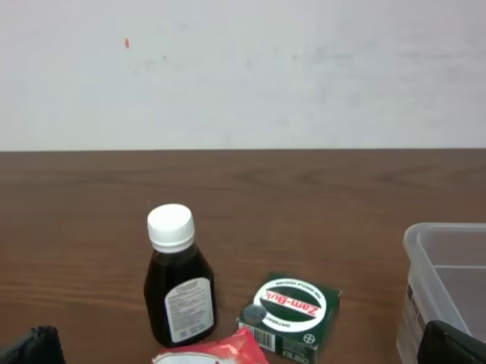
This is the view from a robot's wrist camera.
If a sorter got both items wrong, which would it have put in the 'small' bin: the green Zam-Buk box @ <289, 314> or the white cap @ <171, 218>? the green Zam-Buk box
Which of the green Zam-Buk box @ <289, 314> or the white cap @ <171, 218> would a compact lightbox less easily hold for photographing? the green Zam-Buk box
